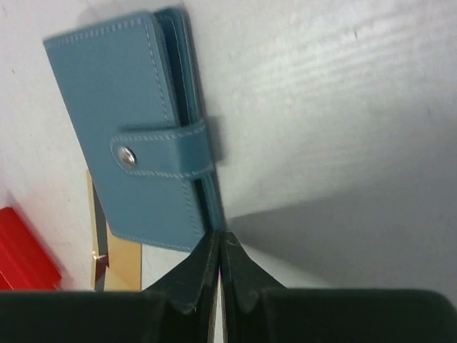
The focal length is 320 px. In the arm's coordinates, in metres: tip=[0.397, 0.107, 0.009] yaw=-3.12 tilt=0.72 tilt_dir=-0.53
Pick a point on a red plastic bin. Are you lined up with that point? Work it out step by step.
Red plastic bin: at (6, 258)
Spot straight below the gripper: (227, 230)
Error right in the picture: about -0.243 m
Error up in the picture: about -0.119 m
Picture right, in the arm's axes = (cos(yaw), sin(yaw)) = (cos(-3.12), sin(-3.12)) = (-1.000, -0.022)
Picture up, in the arm's axes = (-sin(yaw), cos(yaw)) = (0.022, -1.000)
Move = error right * picture right + error up * picture up = -0.243 * (-1.000, -0.022) + (-0.119) * (0.022, -1.000) = (0.240, 0.124) m
Goal = tip + move = (0.397, 0.107) + (0.240, 0.124) = (0.637, 0.231) m
Distance to move = sqrt(0.240^2 + 0.124^2) = 0.270 m
Lined up (within 0.02 m)? 0.270 >= 0.02, so no
